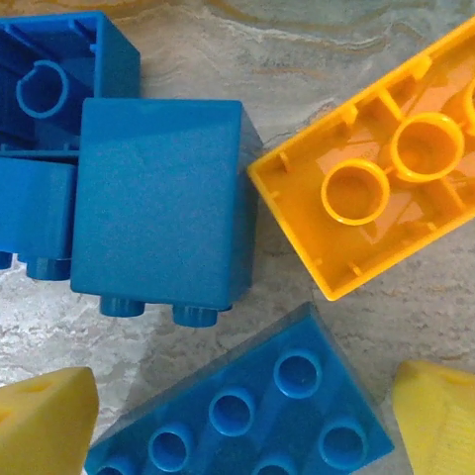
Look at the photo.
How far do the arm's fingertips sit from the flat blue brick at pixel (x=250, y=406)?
Around 1.7 cm.

